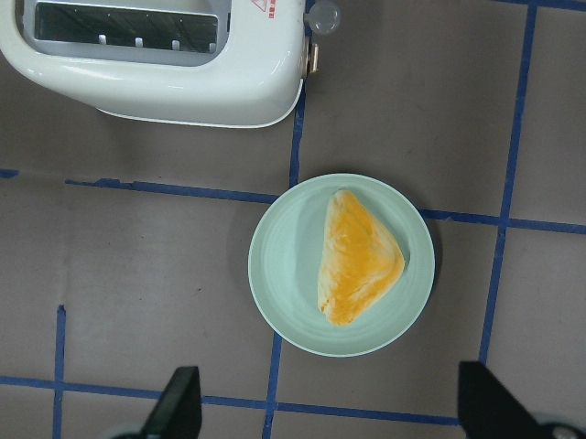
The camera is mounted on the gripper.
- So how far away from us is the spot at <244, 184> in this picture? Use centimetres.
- 46.9 centimetres
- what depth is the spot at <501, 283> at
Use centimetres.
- 48.2 centimetres
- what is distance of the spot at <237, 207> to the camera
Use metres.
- 0.471 metres
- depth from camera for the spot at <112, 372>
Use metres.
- 0.489 metres
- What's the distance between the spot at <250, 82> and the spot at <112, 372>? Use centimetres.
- 37.5 centimetres
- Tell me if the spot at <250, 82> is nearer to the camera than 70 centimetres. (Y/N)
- Y
